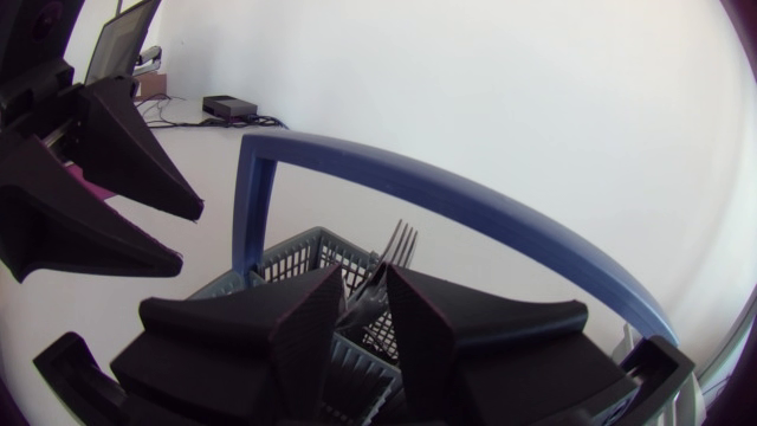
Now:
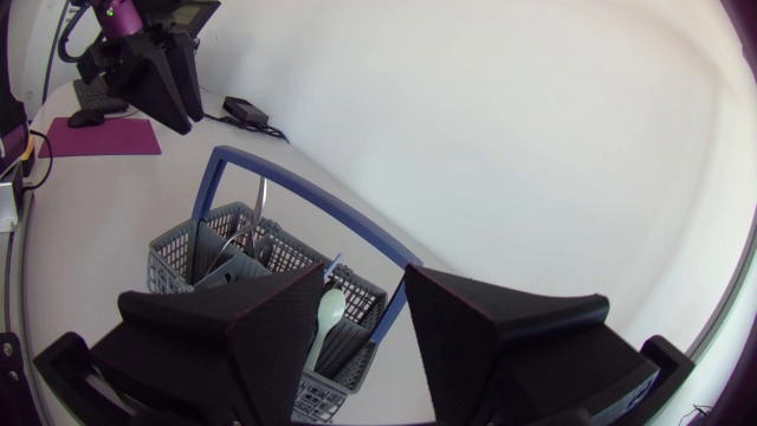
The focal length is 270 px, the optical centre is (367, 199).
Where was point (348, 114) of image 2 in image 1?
[351, 77]
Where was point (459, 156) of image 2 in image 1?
[505, 101]
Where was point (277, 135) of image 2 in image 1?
[272, 124]
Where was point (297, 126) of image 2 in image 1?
[293, 107]
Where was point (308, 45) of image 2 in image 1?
[283, 15]
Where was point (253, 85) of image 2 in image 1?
[233, 77]
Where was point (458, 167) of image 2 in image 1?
[506, 114]
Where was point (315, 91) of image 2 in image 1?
[304, 62]
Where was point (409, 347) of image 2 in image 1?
hidden
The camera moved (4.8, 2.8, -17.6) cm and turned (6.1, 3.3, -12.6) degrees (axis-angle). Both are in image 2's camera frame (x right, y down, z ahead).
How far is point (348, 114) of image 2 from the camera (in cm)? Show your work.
Match in image 1: (351, 77)
Lens distortion: too large to triangulate
Depth ≈ 89.4 cm
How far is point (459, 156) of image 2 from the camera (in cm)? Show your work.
Match in image 1: (505, 101)
Lens distortion: too large to triangulate
Depth ≈ 72.0 cm
